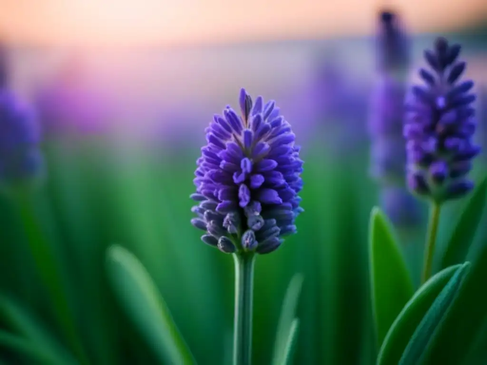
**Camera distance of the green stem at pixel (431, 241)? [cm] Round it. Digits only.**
19

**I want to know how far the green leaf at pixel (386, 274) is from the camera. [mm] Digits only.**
184

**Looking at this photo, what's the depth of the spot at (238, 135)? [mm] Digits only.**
163

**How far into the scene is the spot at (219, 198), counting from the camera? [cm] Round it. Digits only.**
16

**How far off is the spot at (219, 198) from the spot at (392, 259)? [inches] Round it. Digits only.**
2

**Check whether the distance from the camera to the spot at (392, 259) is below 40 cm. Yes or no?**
Yes

